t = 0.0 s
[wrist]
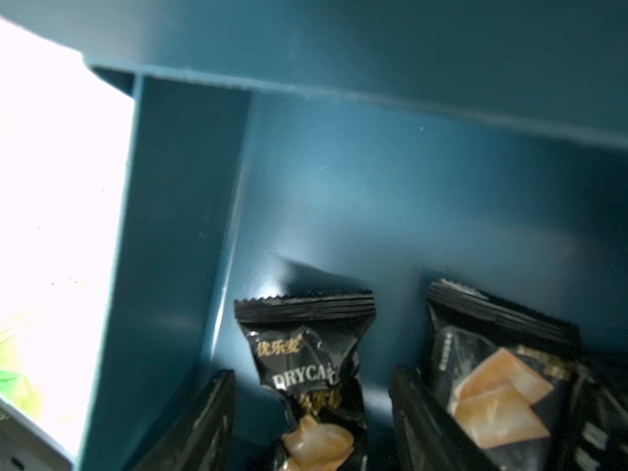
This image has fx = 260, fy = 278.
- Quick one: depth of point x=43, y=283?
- 23.3 cm
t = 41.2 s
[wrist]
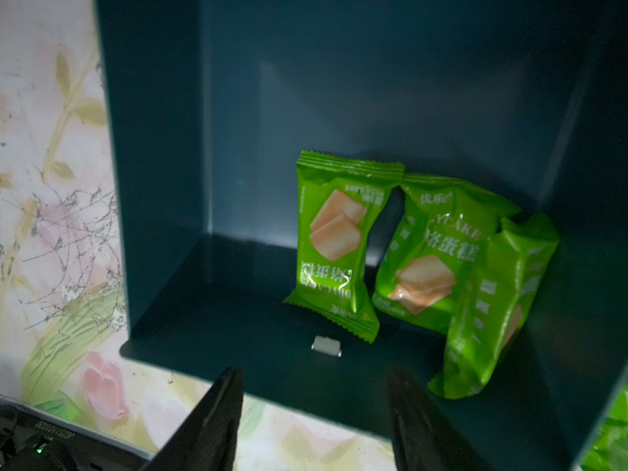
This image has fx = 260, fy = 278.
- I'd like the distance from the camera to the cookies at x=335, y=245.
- 13.3 cm
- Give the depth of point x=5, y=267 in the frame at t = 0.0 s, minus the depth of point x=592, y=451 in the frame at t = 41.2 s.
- 10.4 cm
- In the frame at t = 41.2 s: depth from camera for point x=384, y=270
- 13.6 cm
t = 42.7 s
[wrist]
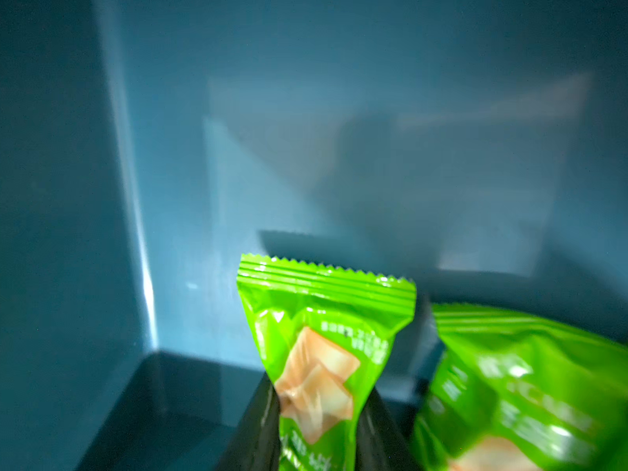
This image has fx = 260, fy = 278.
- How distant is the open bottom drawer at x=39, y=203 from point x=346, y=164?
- 9.2 cm
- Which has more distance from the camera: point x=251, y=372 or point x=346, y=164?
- point x=251, y=372
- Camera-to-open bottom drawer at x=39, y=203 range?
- 7.6 cm
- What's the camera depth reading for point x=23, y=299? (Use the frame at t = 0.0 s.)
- 23.7 cm
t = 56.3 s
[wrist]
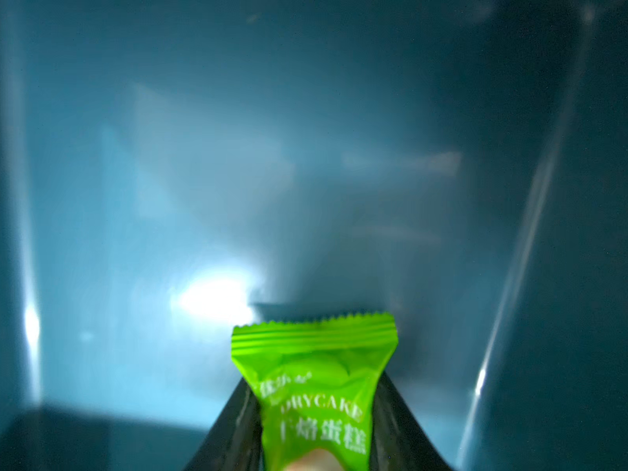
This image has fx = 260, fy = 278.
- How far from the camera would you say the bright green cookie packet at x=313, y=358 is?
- 7.8 cm
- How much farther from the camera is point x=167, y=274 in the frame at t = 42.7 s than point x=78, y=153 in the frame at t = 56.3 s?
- 2.1 cm
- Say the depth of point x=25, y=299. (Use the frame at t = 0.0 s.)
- 23.6 cm
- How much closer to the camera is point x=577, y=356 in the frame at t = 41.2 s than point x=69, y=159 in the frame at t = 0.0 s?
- 13.4 cm
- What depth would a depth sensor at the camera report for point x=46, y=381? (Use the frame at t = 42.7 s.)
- 8.3 cm
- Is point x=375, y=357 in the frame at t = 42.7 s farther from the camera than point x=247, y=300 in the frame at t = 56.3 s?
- no
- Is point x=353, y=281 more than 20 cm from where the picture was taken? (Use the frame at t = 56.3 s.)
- no
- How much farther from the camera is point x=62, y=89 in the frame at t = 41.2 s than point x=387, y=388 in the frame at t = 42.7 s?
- 6.8 cm
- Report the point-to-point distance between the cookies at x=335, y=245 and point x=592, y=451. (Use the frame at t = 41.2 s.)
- 16.3 cm
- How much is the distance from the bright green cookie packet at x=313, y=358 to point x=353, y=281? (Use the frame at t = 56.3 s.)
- 3.0 cm
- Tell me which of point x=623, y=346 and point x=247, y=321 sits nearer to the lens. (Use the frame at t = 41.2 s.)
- point x=623, y=346
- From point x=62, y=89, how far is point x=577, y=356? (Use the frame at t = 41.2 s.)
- 30.1 cm
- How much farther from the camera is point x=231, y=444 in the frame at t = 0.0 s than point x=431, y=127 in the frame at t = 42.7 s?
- 10.4 cm
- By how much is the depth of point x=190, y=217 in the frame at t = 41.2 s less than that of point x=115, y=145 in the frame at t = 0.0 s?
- 6.6 cm
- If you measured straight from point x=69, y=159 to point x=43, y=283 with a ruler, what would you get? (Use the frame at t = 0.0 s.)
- 10.6 cm
